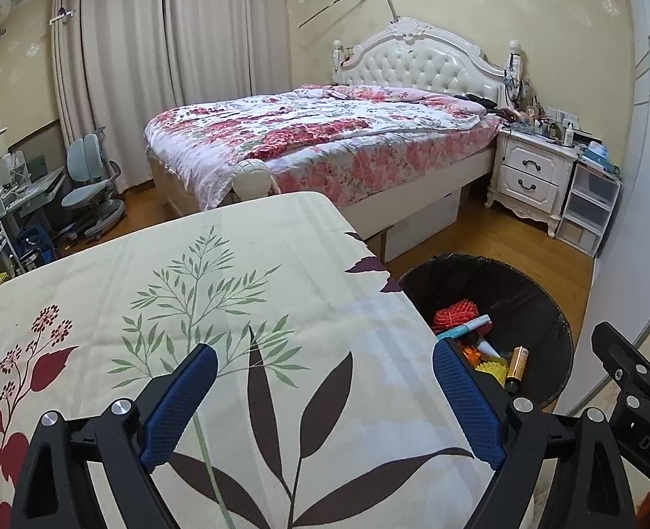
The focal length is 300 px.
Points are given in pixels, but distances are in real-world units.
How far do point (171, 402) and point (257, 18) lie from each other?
3.486m

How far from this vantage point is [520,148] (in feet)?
4.499

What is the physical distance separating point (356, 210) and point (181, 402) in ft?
3.007

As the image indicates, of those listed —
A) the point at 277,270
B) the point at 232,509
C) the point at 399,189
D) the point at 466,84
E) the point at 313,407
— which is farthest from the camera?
the point at 466,84

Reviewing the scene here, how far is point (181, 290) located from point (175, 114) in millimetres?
1849

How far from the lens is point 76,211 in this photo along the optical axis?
1932mm

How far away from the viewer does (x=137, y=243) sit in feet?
1.260

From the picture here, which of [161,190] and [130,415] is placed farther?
[161,190]

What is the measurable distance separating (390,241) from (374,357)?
3.557ft

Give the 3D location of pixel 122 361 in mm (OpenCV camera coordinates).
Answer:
(-189, 90, 215)

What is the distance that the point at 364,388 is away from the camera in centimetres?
20.3

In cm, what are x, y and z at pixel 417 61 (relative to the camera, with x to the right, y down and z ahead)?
(76.6, -166.8, 190.0)

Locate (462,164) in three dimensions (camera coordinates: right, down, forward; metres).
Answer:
(0.701, -0.510, 1.322)

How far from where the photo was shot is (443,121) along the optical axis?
1169mm

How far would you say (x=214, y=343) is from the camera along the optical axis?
0.777 feet

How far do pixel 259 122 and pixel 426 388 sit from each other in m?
1.092

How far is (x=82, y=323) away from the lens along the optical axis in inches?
9.91

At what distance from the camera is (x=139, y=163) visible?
90.40 inches

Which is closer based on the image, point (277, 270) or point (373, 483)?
point (373, 483)

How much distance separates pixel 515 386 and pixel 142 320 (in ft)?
1.504

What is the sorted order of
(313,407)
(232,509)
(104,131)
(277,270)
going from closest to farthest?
(232,509), (313,407), (277,270), (104,131)

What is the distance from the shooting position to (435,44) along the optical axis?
1720mm
